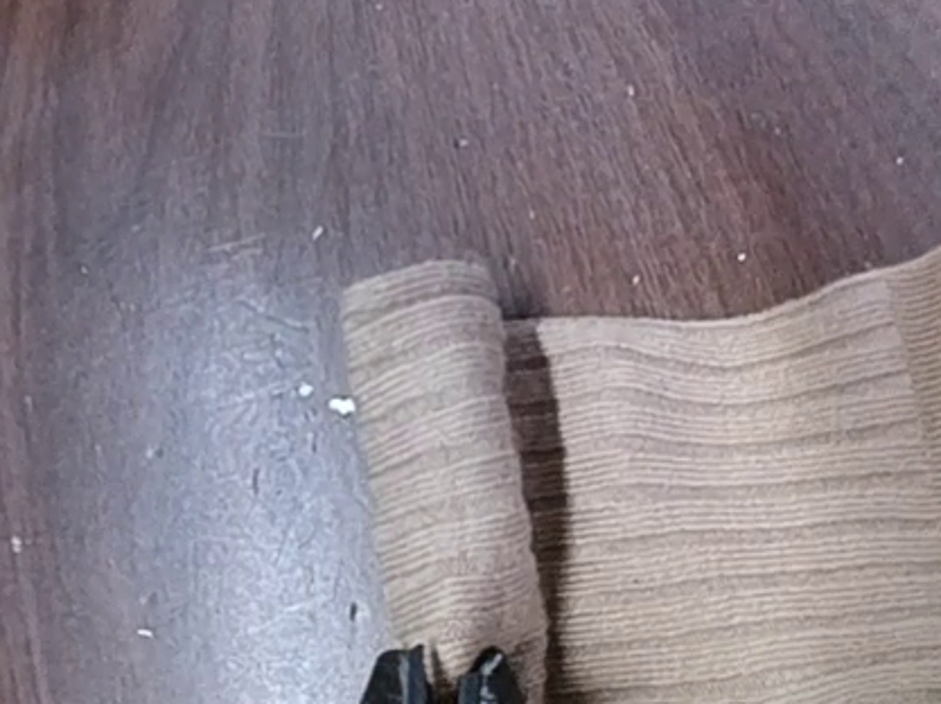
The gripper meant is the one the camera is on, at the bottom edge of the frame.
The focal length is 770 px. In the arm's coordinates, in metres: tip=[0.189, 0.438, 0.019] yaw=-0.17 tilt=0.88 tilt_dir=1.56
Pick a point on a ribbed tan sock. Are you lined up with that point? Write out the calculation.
Ribbed tan sock: pixel (799, 558)
Spot straight below the gripper: (458, 677)
Error right in the image ≈ 0.051 m
Error up in the image ≈ 0.013 m
Image right, in the arm's axes = (cos(yaw), sin(yaw)) = (cos(-0.17), sin(-0.17)) = (0.986, -0.169)
Image up, in the arm's axes = (-sin(yaw), cos(yaw)) = (0.169, 0.986)
Move = error right · image right + error up · image up = 0.051 · (0.986, -0.169) + 0.013 · (0.169, 0.986) = (0.052, 0.004) m
Goal = tip + move = (0.189, 0.438) + (0.052, 0.004) = (0.241, 0.442) m
Distance to move = √(0.052² + 0.004²) = 0.052 m
Lined up (within 0.02 m)? 0.052 ≥ 0.02, so no
